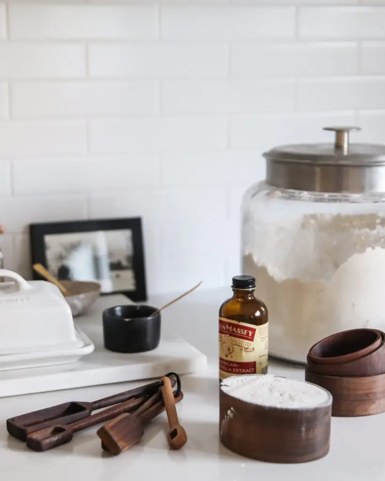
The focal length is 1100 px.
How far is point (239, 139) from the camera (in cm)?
154.3
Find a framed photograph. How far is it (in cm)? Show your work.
Location: (94, 253)
Edge pixels: (30, 238), (144, 265)
Size in the image = sqrt((144 - 30)^2 + (265 - 238)^2) = 117 px
True size ≈ 15.6 cm
Distance from the camera = focal length * true size / size in the image = 1100 * 15.6 / 117 = 146.7 cm
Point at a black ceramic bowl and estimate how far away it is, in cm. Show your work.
Location: (131, 328)
Edge pixels: (103, 329), (160, 328)
Size in the image = sqrt((160 - 103)^2 + (329 - 328)^2) = 57 px
True size ≈ 6.3 cm
Distance from the camera = focal length * true size / size in the image = 1100 * 6.3 / 57 = 121.6 cm
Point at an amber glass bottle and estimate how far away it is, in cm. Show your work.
Location: (243, 331)
Edge pixels: (242, 374), (244, 275)
Size in the image = sqrt((244 - 242)^2 + (374 - 275)^2) = 99 px
True size ≈ 10.1 cm
Distance from the camera = focal length * true size / size in the image = 1100 * 10.1 / 99 = 112.2 cm
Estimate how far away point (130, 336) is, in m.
1.214
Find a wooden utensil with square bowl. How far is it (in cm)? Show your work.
Location: (72, 411)
Edge pixels: (6, 428), (174, 381)
Size in the image = sqrt((174 - 6)^2 + (428 - 381)^2) = 174 px
True size ≈ 16.8 cm
Distance from the camera = focal length * true size / size in the image = 1100 * 16.8 / 174 = 106.2 cm
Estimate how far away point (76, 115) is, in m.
1.452
